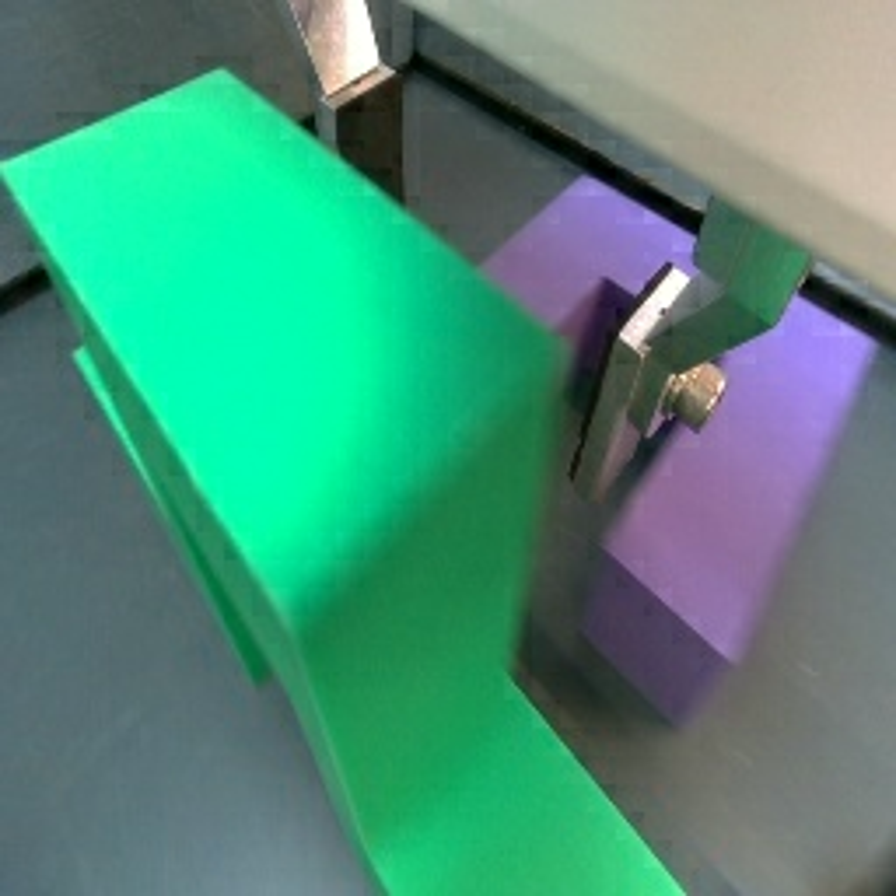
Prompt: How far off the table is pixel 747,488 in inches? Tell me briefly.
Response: Its height is 1.2 inches.

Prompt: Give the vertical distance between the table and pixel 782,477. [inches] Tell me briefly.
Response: Its height is 1.2 inches.

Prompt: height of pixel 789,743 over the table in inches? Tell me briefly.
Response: It's 0.0 inches up.

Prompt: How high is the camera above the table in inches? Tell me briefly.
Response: It's 5.2 inches up.

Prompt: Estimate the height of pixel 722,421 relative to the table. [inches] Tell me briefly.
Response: Its height is 1.2 inches.

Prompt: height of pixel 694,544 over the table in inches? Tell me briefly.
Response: Its height is 1.2 inches.

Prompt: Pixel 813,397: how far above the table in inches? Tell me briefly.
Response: Its height is 1.2 inches.

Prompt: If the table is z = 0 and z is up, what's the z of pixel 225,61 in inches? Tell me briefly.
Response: It's 1.2 inches up.

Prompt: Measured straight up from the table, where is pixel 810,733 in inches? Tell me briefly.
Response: It's 0.0 inches up.

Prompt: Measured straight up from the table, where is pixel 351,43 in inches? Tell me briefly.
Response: Its height is 2.9 inches.

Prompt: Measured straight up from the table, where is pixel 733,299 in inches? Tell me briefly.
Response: It's 2.8 inches up.

